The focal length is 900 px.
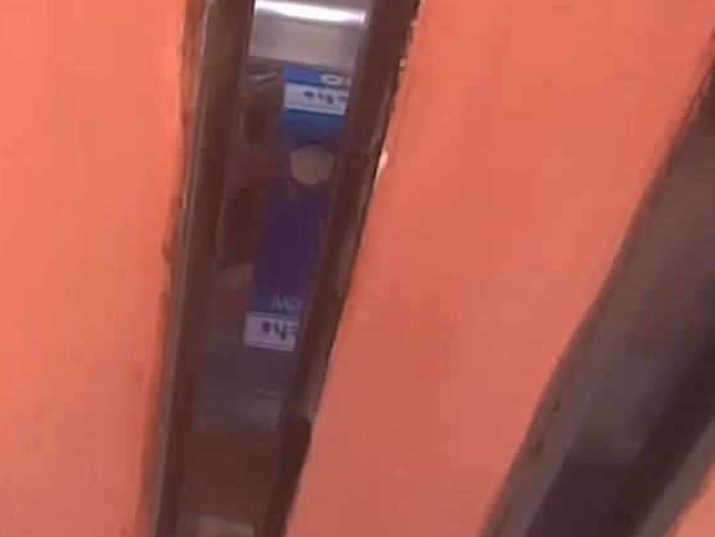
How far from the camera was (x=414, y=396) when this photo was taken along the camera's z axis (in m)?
0.41

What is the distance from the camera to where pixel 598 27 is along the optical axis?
326 millimetres

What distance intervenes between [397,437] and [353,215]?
4.77 inches

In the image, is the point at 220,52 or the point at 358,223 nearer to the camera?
the point at 220,52

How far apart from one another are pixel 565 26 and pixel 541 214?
7.0 cm

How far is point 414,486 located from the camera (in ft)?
1.47

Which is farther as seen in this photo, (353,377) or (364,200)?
(353,377)

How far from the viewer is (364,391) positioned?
0.41 meters

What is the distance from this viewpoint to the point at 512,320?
38.9cm

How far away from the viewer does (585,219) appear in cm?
36.4

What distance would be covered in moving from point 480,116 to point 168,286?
0.14m

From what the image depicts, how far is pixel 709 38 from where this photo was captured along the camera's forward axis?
0.33 m

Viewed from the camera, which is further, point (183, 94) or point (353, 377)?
point (353, 377)

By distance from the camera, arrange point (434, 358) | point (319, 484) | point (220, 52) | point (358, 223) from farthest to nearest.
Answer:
point (319, 484) → point (434, 358) → point (358, 223) → point (220, 52)

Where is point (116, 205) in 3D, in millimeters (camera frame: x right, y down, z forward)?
(-98, -26, 359)

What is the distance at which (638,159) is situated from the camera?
1.153 ft

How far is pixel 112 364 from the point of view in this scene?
402 millimetres

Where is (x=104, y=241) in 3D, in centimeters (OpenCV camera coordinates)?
(-10.5, -1.2, 36.7)

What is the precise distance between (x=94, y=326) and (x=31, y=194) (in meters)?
0.07

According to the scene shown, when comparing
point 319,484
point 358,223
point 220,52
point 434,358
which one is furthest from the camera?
point 319,484

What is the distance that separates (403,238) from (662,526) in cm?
20.1

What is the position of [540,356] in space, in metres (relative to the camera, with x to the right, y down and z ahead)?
(0.072, 0.038, 0.398)

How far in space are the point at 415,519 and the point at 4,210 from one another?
25.1cm
